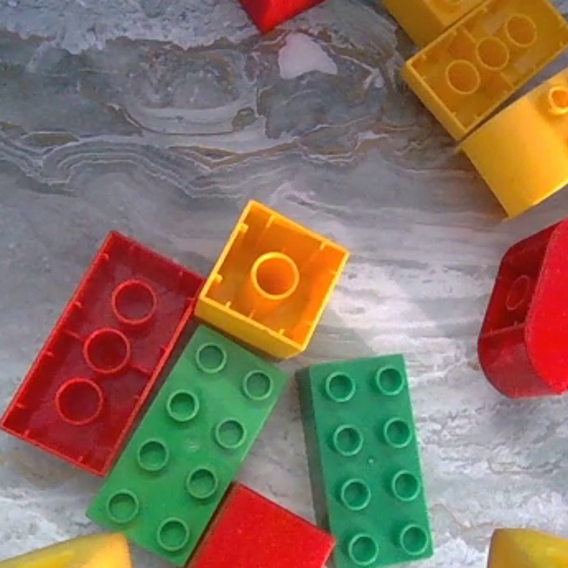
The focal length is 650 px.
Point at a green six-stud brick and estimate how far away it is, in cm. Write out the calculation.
Position in the image: (367, 460)
Edge pixels: (348, 361), (380, 566)
Span in pixels = sqrt((380 - 348)^2 + (566 - 361)^2) = 207 px
Physical span ≈ 6.2 cm
Distance = focal length * physical span / span in pixels = 650 * 6.2 / 207 = 19.5 cm
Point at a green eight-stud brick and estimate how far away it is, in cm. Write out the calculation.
Position in the image: (188, 445)
Edge pixels: (134, 541), (243, 348)
Span in pixels = sqrt((243 - 134)^2 + (541 - 348)^2) = 222 px
Physical span ≈ 6.3 cm
Distance = focal length * physical span / span in pixels = 650 * 6.3 / 222 = 18.4 cm
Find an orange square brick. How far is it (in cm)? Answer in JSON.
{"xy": [270, 275], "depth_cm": 18.2}
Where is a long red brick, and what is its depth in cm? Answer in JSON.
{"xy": [101, 351], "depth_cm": 18.7}
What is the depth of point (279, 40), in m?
0.234
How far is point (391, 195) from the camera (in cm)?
23.4
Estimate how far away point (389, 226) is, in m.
0.232
